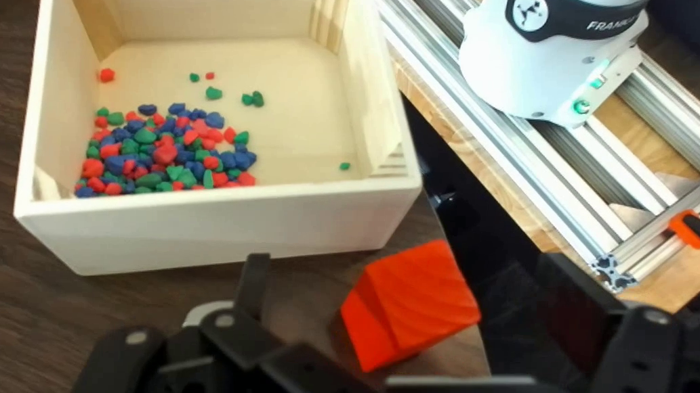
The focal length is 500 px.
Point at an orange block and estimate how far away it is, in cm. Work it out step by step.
Location: (409, 305)
Opposite edges: (388, 256), (424, 349)
Size in the image = √((424 - 388)² + (349 - 256)²) = 100 px
Real size ≈ 3.2 cm
Distance from the camera = focal length · real size / size in the image = 500 · 3.2 / 100 = 16.0 cm
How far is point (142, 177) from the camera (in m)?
0.213
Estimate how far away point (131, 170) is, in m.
0.218
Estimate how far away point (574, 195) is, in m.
0.531
